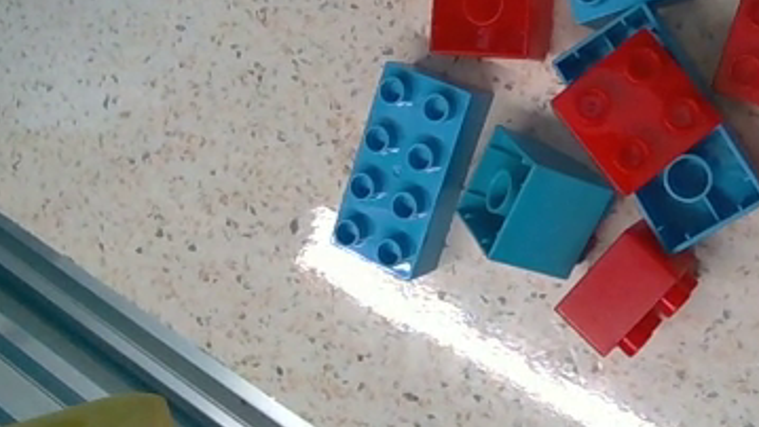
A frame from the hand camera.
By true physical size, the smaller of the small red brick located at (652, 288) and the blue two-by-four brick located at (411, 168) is the small red brick.
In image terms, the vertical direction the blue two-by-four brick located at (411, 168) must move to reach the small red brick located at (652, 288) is down.
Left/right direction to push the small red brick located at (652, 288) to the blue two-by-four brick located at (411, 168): left.
